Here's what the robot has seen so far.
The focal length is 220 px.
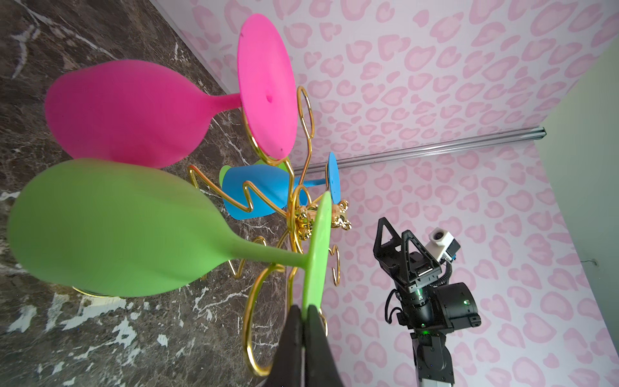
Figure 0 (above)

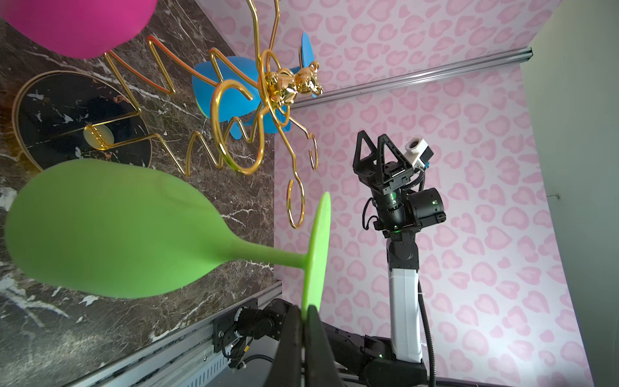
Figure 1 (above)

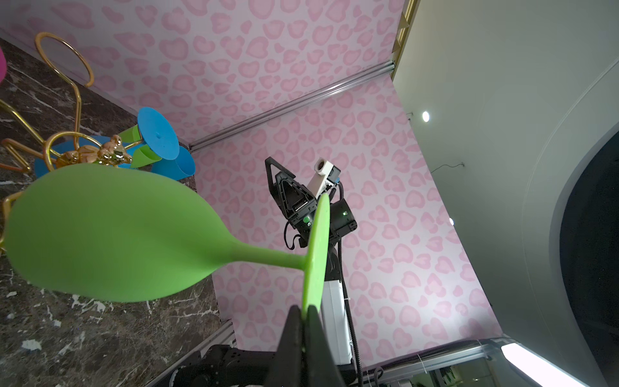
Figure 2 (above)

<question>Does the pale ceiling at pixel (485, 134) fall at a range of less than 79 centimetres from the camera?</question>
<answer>no</answer>
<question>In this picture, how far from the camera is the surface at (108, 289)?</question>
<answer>around 12 centimetres</answer>
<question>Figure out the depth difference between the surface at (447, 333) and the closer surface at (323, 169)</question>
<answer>around 29 centimetres</answer>
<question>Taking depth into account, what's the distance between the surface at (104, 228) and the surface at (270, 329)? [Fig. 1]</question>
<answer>around 49 centimetres</answer>
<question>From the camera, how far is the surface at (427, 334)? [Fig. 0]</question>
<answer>around 41 centimetres</answer>
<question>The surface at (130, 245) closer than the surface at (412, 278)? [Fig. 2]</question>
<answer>yes</answer>
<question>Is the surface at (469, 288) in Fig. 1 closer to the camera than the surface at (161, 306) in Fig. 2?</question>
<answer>no</answer>
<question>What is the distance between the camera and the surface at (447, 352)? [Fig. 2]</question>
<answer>around 71 centimetres</answer>
